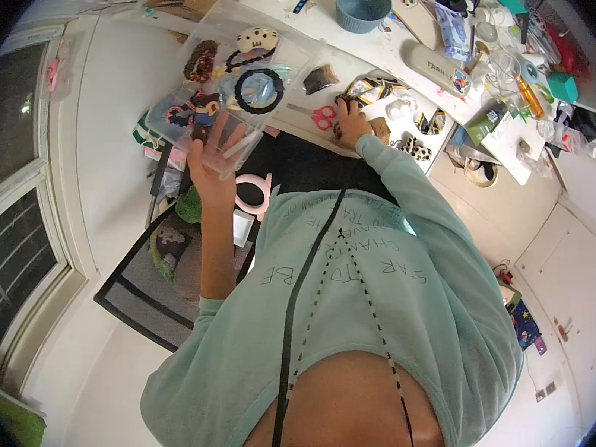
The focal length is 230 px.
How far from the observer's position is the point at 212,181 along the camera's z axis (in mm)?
279

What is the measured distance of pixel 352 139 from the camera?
1.463ft

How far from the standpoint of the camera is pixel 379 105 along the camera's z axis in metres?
0.470

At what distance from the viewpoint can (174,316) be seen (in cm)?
62.9

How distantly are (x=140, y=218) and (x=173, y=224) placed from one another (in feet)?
0.851

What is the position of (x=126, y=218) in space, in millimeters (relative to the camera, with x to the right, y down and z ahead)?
(-918, -34, 970)

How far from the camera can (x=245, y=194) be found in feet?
2.783

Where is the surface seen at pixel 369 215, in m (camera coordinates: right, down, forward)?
(0.119, -0.013, 0.368)

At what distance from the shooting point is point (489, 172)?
0.745 metres

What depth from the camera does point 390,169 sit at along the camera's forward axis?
35.4 centimetres

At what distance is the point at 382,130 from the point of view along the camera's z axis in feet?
1.612

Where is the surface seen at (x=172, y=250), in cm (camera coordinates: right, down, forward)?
(-78.0, 16.6, 126.4)

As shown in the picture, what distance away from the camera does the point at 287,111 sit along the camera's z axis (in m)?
0.508

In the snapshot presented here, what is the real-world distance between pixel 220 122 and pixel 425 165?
48.8 centimetres

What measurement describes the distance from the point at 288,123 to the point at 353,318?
1.531ft

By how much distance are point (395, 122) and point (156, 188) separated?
0.778 meters
